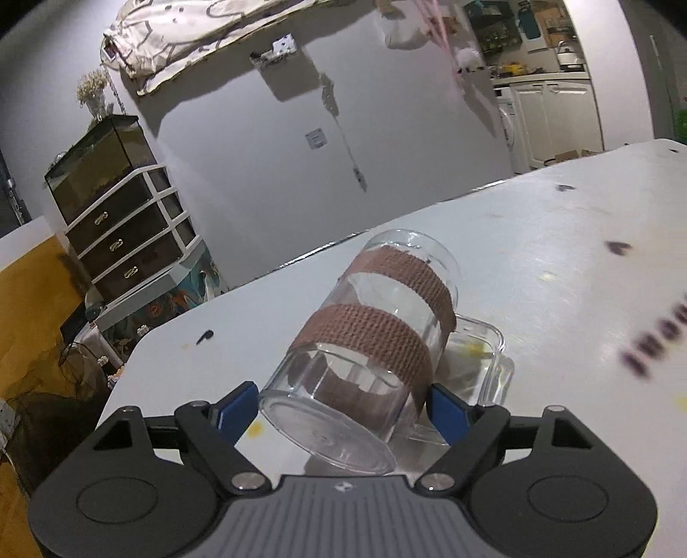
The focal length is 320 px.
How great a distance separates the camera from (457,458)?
69 millimetres

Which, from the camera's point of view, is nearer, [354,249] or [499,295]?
[499,295]

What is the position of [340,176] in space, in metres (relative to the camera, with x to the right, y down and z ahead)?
(-0.010, -0.424, 0.925)

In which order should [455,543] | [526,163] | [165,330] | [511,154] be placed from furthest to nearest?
[526,163] > [511,154] > [165,330] > [455,543]

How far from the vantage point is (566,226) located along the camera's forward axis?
26.5 centimetres

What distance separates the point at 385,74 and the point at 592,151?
1.612 meters

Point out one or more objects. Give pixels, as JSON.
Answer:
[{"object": "clear glass mug", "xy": [365, 348]}]

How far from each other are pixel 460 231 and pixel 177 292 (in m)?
0.669

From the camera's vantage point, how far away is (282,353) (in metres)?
0.276

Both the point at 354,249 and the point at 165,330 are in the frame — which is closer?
the point at 354,249

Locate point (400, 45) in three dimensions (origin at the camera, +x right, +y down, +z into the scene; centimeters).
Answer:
(17.3, -82.1, 71.5)

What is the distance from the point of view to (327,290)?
33.4cm

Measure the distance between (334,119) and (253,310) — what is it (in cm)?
74.5

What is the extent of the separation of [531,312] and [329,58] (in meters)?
0.929

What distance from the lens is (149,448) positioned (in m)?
0.065

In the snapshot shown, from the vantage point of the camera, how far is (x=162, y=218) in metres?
0.707

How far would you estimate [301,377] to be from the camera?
0.110 m

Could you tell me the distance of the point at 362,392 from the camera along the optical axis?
0.108 m
